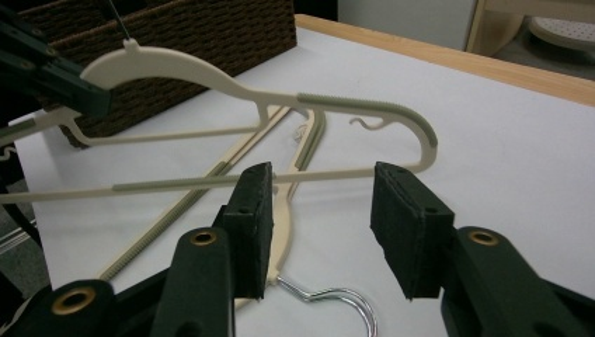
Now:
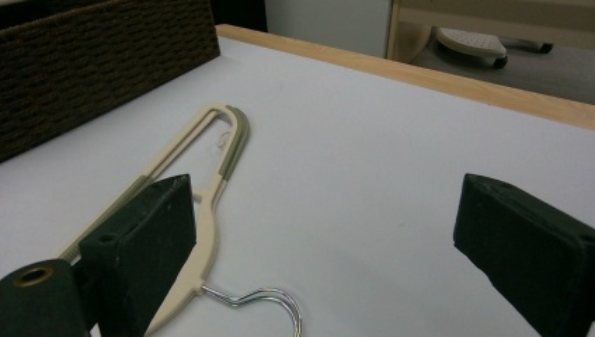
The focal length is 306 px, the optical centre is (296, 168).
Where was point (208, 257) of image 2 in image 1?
[283, 249]
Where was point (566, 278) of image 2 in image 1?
on the gripper
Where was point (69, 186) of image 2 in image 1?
[158, 165]
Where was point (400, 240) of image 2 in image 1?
hidden
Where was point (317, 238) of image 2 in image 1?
hidden
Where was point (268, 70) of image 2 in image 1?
[345, 63]
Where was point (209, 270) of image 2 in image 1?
[283, 262]
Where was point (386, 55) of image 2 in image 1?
[466, 48]
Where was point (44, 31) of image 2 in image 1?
[146, 22]
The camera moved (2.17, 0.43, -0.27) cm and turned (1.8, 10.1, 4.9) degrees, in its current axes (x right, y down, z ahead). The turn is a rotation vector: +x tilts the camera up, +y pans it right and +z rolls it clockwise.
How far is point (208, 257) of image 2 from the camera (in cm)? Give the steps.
In image 1: (283, 249)
Lens distortion: small
Without the rotation = (283, 249) rotated by (-1.8, -10.1, -4.9) degrees = (235, 264)
Parallax in x = 235 - 208 = 27 px
Pixels from centre = 235 - 296 = -61 px
Depth = (focal length · move right - pixels from centre · move ahead) / parallax = (306 · 2.17 - (-61) · (-0.27)) / 27 = (664.02 - 16.47) / 27 = 647.55 / 27 = 24.0 cm
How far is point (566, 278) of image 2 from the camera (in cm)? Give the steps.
In image 1: it moves with the camera, so can't triangulate
Depth by eye ≈ 6.2 cm
